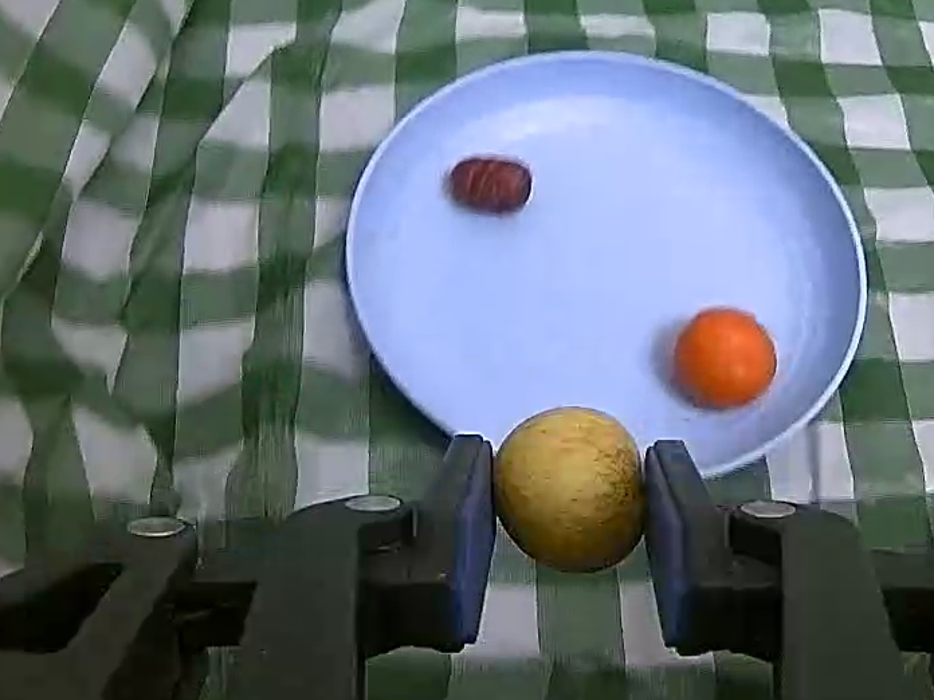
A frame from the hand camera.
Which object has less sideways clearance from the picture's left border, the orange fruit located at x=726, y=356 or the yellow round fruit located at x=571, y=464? The yellow round fruit
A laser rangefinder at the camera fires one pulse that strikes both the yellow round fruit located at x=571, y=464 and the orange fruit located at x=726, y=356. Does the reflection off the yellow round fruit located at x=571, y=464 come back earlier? Yes
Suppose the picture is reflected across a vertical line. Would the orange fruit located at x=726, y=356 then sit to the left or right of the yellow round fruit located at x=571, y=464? Left
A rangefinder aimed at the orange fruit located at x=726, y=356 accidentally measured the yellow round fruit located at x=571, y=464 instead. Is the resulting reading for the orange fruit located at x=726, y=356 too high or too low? Too low
